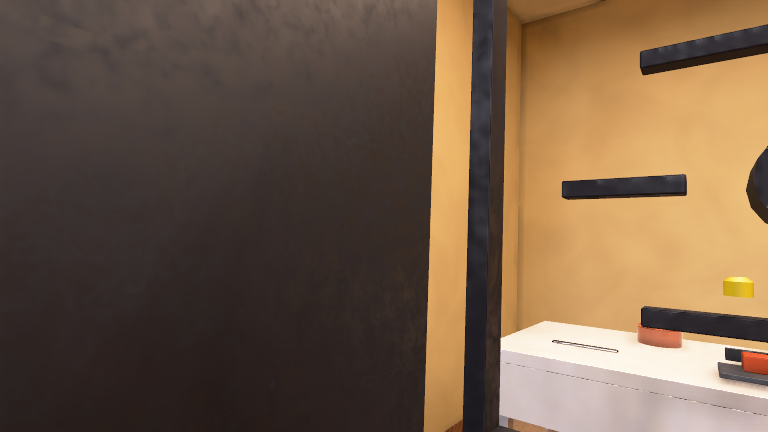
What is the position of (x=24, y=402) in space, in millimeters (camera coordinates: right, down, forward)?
(-405, 210, 475)

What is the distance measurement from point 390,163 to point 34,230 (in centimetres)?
71.1

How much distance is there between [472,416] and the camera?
529mm

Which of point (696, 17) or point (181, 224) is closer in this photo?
point (181, 224)

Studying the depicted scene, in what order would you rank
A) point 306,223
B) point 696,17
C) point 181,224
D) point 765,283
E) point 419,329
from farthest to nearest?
point 696,17 → point 765,283 → point 419,329 → point 306,223 → point 181,224

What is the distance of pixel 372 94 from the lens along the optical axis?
38.83 inches

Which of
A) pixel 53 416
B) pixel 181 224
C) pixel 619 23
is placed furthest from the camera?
pixel 619 23

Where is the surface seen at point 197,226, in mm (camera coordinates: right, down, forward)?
(-283, 16, 640)

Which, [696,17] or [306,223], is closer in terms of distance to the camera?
[306,223]

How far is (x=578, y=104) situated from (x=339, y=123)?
7.712ft

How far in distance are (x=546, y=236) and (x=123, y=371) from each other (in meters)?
2.650

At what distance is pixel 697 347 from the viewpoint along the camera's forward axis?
131.0 centimetres

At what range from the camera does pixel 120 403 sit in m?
0.553

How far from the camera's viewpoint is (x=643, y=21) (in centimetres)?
255.2

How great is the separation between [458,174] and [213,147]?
1.679m

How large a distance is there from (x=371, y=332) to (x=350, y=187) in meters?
0.339

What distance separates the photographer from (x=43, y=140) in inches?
19.33

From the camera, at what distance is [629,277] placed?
2487mm

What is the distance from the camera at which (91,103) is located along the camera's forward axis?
53.0 cm

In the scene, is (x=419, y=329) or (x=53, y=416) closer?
(x=53, y=416)

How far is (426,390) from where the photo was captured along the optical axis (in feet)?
6.311

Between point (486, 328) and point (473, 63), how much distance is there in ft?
1.148

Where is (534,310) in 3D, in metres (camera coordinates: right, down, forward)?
(1.000, 0.628, 2.799)
